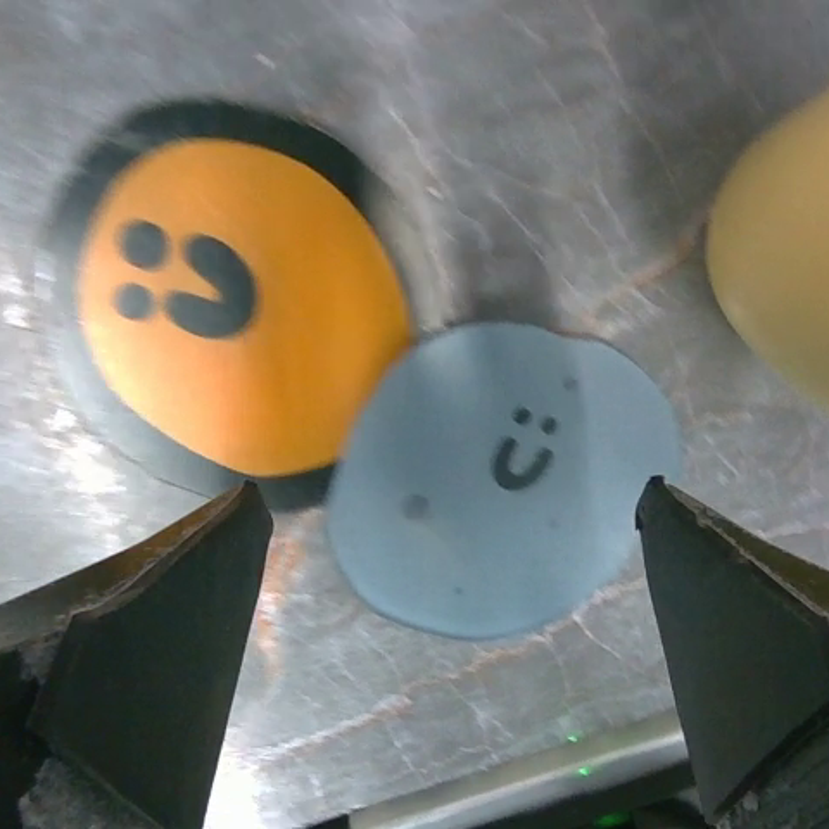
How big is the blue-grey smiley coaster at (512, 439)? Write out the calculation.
True size ≈ 8.5 cm
Opposite edges: (412, 626), (581, 338)
Size in pixels = √((581 - 412)² + (626 - 338)²) = 334 px
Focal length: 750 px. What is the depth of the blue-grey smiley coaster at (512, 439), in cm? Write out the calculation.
Distance = focal length · true size / size in pixels = 750 · 8.5 / 334 = 19.1 cm
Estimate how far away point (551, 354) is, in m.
0.178
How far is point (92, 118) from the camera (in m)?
0.146
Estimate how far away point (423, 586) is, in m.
0.190
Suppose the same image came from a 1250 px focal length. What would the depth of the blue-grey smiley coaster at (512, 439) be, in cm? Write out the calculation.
Distance = focal length · true size / size in pixels = 1250 · 8.5 / 334 = 31.8 cm
